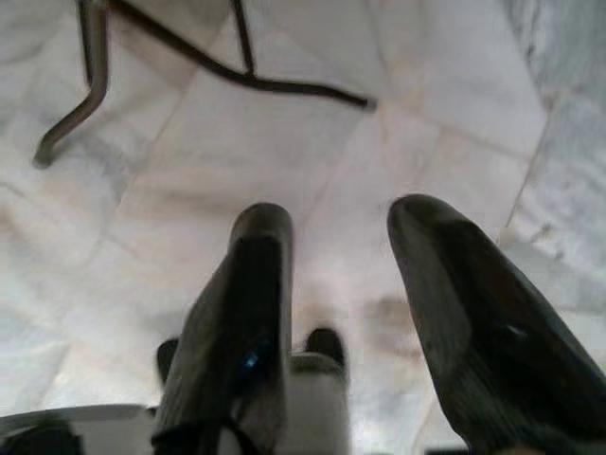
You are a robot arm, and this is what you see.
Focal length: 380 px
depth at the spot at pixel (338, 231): 26 inches.
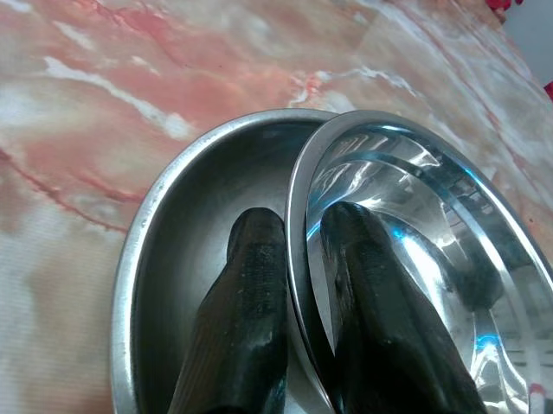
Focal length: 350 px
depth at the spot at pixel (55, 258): 5 inches.
